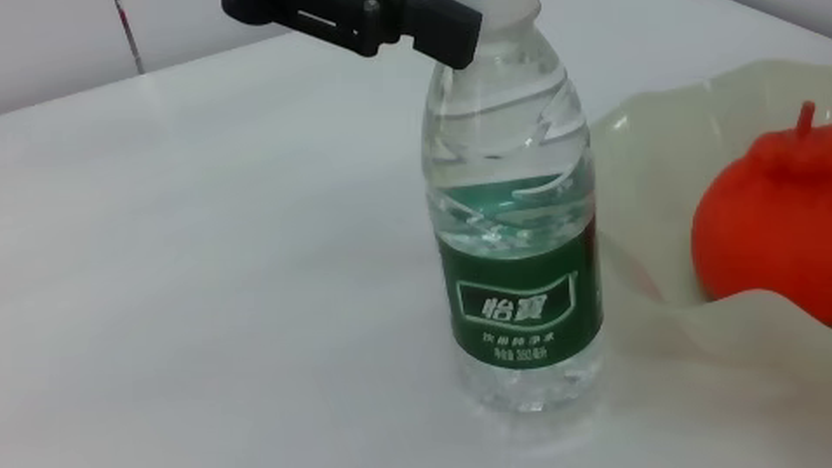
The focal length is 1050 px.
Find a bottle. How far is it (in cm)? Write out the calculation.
Position in the image: (521, 253)
Opposite edges: (427, 185), (592, 167)
Apparent size = √((592 - 427)² + (185 - 167)²) = 166 px
Real size ≈ 6.0 cm
Depth = focal length · real size / apparent size = 1050 · 6.0 / 166 = 38.0 cm
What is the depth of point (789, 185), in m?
0.424
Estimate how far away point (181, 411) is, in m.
0.459
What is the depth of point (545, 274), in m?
0.385
